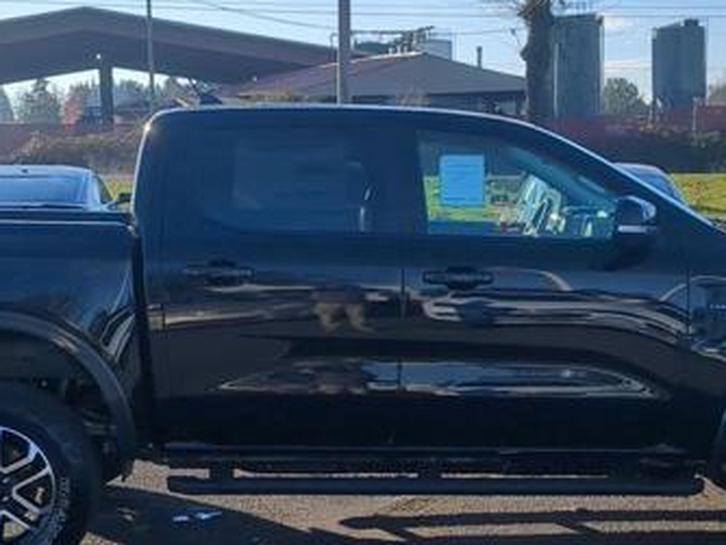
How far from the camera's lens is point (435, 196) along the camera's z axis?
5631mm

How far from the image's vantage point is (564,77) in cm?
5347

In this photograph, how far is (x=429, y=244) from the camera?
5509mm

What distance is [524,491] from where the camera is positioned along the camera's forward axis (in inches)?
213

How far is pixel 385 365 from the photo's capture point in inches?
215

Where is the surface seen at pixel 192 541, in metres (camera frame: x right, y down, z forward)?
(-0.79, 1.25, 6.10)

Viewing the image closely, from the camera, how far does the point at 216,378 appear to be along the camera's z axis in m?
5.48

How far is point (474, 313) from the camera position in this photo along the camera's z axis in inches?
214

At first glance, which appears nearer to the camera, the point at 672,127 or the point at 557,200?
the point at 557,200

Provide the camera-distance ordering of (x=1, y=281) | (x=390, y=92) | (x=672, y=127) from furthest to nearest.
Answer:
(x=390, y=92), (x=672, y=127), (x=1, y=281)

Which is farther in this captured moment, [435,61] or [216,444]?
[435,61]

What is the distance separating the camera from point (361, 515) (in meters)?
6.54

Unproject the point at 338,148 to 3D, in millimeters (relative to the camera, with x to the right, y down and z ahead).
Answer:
(-108, -535, 5710)

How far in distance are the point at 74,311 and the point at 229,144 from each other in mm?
980

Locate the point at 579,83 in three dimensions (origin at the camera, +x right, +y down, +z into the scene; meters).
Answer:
(8.74, -7.64, 53.49)

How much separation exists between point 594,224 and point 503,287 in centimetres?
53

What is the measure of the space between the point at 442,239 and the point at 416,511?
1712 millimetres

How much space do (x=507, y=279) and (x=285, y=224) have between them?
37.9 inches

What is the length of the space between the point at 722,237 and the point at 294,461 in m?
2.05

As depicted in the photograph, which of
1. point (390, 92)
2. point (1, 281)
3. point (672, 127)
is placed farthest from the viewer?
point (390, 92)

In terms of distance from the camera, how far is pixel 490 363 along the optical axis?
5.47 meters

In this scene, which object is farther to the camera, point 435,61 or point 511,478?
point 435,61

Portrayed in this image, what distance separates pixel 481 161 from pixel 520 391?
1.01 meters
